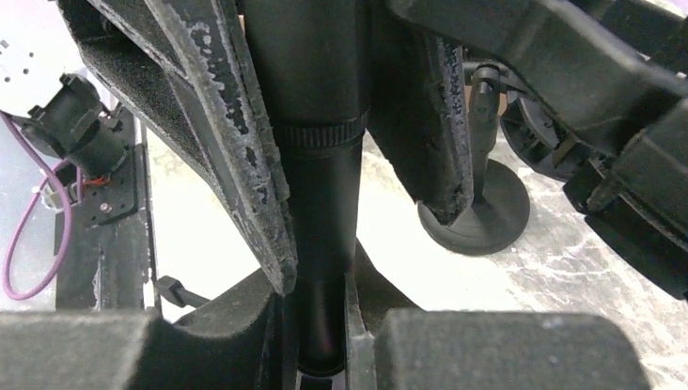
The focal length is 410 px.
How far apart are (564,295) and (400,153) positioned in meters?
0.346

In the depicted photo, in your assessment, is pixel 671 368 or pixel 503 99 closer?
pixel 503 99

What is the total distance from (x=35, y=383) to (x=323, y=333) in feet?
0.269

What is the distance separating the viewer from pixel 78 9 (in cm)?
9.0

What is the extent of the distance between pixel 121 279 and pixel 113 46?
1.449 feet

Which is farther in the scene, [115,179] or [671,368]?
[115,179]

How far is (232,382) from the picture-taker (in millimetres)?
53

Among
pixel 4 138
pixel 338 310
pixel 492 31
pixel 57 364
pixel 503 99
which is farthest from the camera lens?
pixel 4 138

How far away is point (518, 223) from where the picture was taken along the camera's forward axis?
397mm

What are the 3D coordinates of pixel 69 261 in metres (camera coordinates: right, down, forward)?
(-0.336, 0.081, 0.490)

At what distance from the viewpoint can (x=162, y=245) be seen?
482mm

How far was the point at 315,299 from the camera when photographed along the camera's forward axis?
0.102m

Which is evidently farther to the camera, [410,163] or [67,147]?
[67,147]

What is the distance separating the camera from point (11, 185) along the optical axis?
0.584 metres

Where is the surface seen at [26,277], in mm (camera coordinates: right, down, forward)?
(-391, 102, 494)

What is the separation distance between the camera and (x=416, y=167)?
3.49 inches

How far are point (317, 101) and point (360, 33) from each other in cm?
1.3

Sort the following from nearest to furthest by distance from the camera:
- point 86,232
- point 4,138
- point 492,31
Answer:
point 492,31 → point 86,232 → point 4,138

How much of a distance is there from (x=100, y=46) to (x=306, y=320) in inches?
3.32

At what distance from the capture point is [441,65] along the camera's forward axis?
0.241 feet

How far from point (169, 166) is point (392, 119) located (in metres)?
0.517

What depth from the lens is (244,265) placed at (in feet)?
1.464

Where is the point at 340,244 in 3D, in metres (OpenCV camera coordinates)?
(-0.001, 0.011, 0.094)
